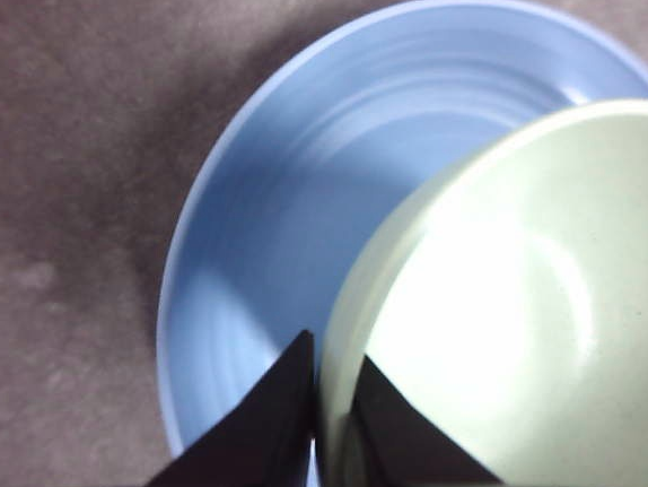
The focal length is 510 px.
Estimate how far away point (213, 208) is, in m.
0.147
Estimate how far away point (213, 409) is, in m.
0.152
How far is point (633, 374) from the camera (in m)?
0.156
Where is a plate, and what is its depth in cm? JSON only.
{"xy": [420, 83], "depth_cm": 17.3}
